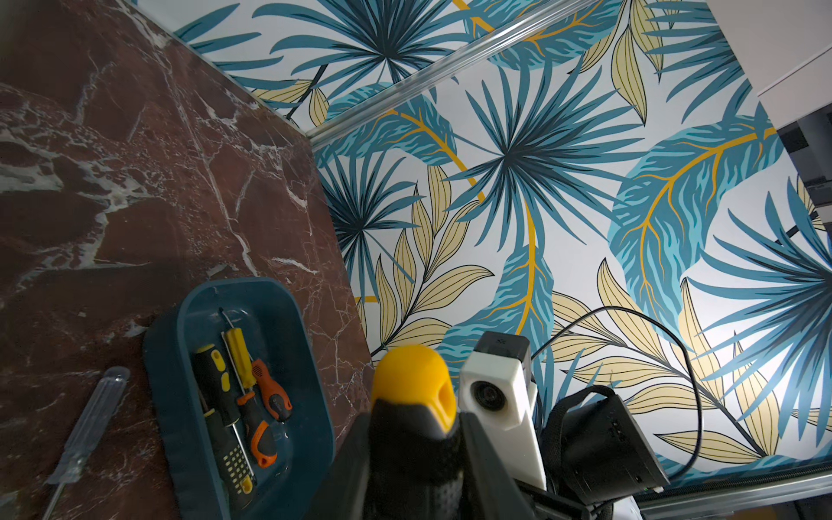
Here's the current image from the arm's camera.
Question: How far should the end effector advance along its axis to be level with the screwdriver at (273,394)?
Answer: about 19.3 cm

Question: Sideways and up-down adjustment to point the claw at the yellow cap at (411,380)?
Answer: left by 0.1 cm, up by 2.9 cm

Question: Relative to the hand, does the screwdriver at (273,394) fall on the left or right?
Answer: left

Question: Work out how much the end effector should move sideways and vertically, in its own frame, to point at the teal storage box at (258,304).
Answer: left by 20.9 cm, down by 13.8 cm

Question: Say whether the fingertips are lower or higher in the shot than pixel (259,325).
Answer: lower

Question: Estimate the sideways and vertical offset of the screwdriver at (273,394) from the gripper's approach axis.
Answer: left by 17.9 cm, down by 22.1 cm

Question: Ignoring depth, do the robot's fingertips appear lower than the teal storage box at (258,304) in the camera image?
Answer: yes

